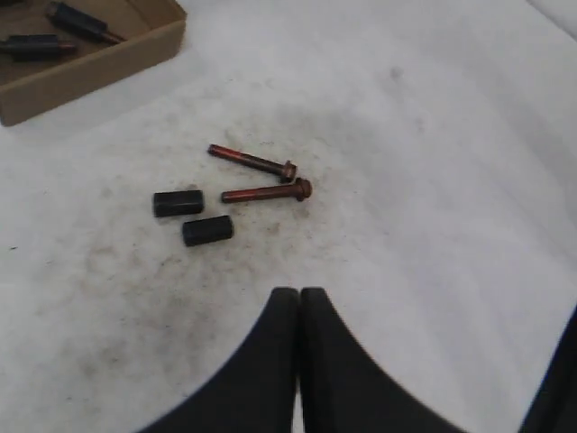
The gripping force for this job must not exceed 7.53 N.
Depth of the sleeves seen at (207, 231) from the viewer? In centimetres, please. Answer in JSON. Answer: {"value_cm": 31.5}
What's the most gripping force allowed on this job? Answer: 7.53 N
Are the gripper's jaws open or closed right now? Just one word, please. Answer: Closed
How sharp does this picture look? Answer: Slightly soft and blurry
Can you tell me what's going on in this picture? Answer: Two reddish bolts and two short black cylinders lie on a pale, smudged surface. At the top left is part of a brown box holding dark parts, and dark gripper fingers reach in from the bottom edge.
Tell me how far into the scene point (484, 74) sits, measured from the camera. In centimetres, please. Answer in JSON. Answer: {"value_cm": 53.7}
